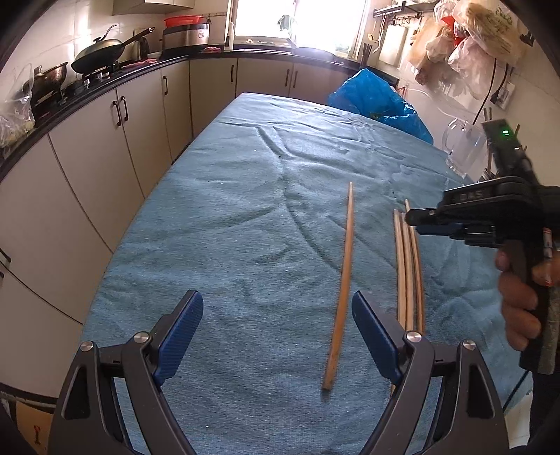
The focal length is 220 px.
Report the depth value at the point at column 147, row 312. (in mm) about 133 mm
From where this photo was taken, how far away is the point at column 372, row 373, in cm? about 12.8 cm
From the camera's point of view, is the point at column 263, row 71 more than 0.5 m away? yes
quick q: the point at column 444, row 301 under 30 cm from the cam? yes
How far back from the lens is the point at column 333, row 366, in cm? about 13.0 cm
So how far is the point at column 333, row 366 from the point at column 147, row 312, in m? about 0.143 m
